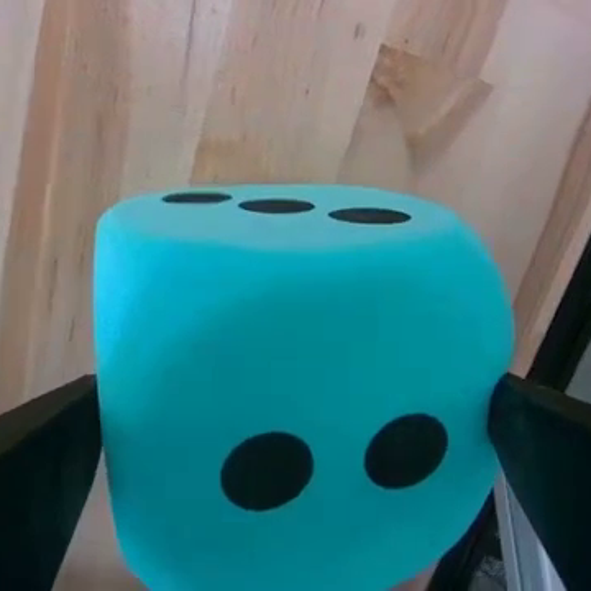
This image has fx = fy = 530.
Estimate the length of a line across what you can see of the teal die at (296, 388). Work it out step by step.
Real size ≈ 7.0 cm
Endpoints: (99, 388), (493, 388)
Apparent size = 493 - 99 = 394 px
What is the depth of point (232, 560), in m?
0.092
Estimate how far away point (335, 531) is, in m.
0.095
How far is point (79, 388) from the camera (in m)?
0.097
